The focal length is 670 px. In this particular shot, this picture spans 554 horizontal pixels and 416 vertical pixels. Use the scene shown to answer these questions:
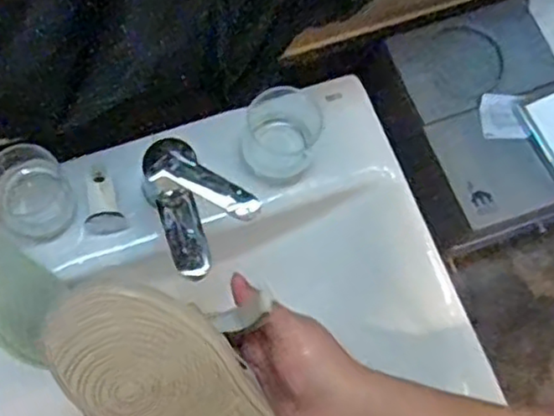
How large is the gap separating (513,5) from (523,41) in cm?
4.5

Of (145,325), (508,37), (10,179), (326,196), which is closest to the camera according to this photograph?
(145,325)

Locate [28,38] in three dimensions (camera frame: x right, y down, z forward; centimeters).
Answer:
(-22.5, -15.4, 59.2)

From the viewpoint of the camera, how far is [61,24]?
0.60 meters

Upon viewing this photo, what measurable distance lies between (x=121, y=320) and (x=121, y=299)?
0.01 meters

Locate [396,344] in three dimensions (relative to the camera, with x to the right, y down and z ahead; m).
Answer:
(0.118, 0.137, 0.679)

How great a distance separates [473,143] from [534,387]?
11.64 inches

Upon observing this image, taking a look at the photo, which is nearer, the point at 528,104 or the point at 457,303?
the point at 457,303

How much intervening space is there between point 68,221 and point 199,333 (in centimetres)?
29.2

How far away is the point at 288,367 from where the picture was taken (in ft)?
1.47

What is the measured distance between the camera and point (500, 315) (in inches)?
32.03

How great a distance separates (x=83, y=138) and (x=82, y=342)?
315 mm

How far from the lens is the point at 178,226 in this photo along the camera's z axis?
594 mm

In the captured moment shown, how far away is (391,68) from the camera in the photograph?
73.0cm

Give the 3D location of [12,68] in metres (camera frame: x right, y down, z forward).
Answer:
(-0.242, -0.128, 0.595)

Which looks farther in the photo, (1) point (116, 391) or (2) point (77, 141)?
(2) point (77, 141)

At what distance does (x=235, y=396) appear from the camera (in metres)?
0.41

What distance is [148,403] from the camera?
0.39 m

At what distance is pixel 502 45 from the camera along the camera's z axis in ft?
2.52

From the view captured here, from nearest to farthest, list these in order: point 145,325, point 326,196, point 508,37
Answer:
point 145,325, point 326,196, point 508,37

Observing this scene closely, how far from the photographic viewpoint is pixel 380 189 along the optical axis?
0.70 metres

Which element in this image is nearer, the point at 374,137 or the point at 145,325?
the point at 145,325
